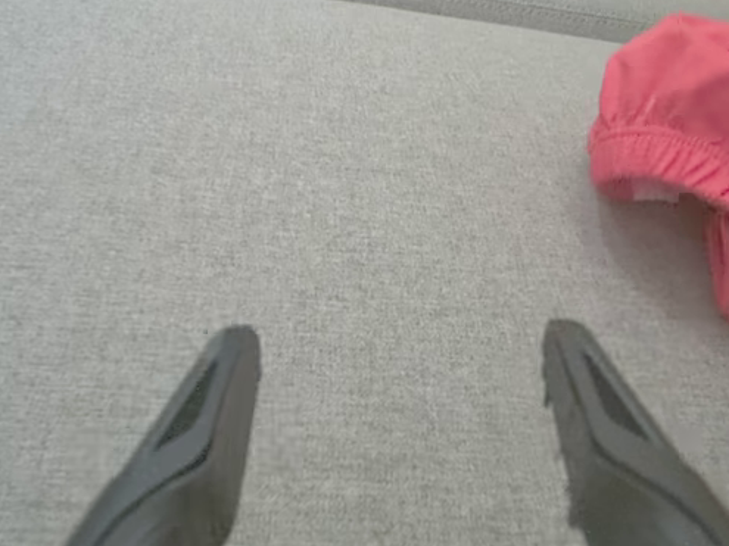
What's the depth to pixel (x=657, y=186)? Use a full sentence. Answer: The camera sees pixel (x=657, y=186) at a depth of 23.2 centimetres.
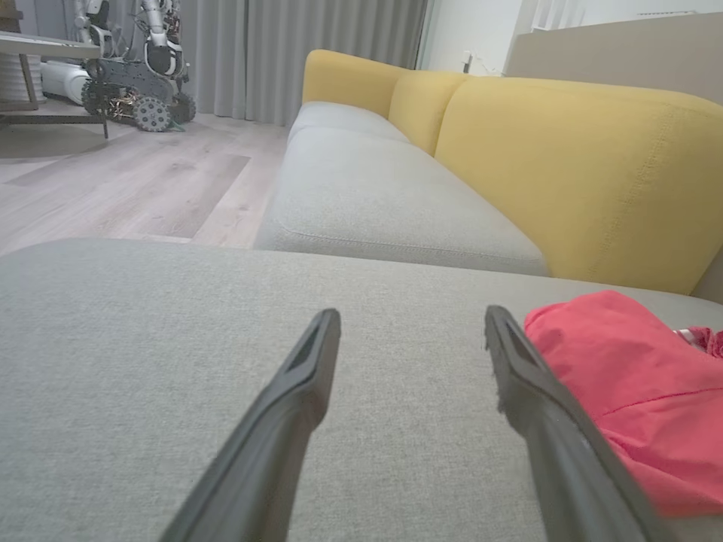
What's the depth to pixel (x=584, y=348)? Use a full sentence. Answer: The camera sees pixel (x=584, y=348) at a depth of 24.3 centimetres.
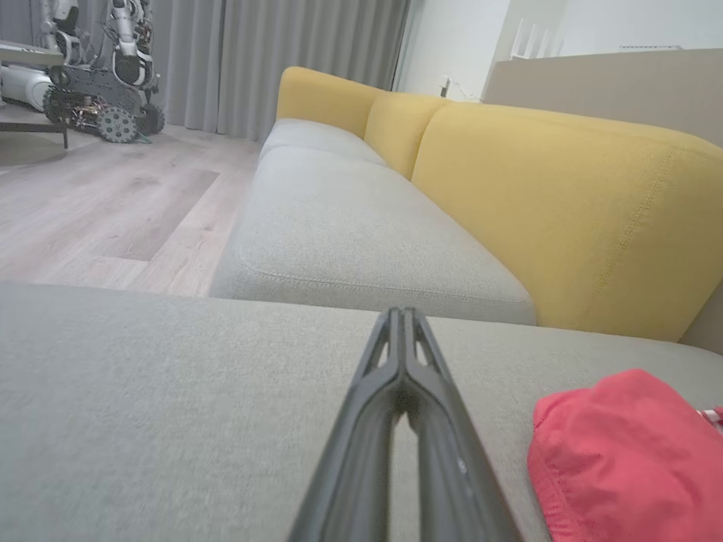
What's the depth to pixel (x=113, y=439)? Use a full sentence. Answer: The camera sees pixel (x=113, y=439) at a depth of 21.9 centimetres.
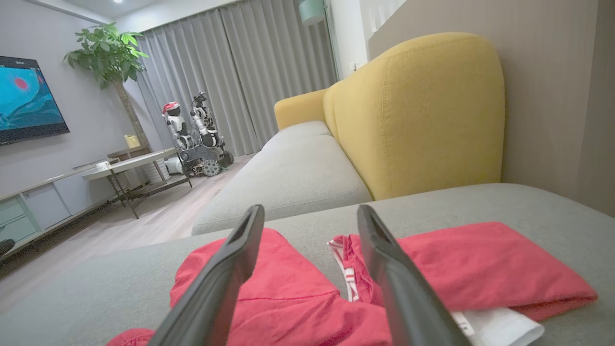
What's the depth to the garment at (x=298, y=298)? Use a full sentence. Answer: The camera sees the garment at (x=298, y=298) at a depth of 21.5 centimetres.
